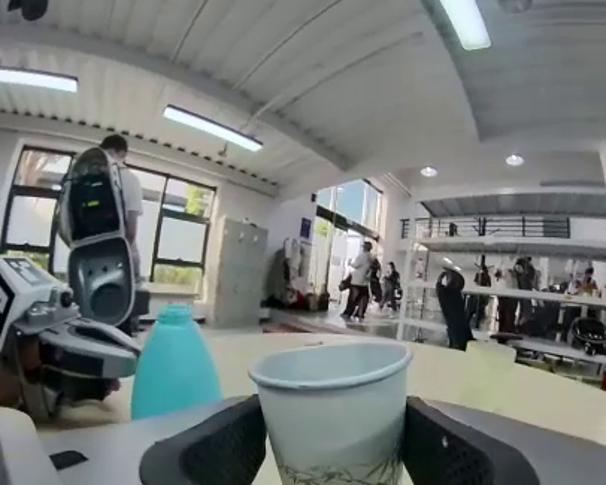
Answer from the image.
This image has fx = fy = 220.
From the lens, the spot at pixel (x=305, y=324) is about 3.5 meters away.
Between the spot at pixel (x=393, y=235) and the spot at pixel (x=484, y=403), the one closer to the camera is the spot at pixel (x=484, y=403).
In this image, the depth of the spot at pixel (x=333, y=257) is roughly 5.4 meters.
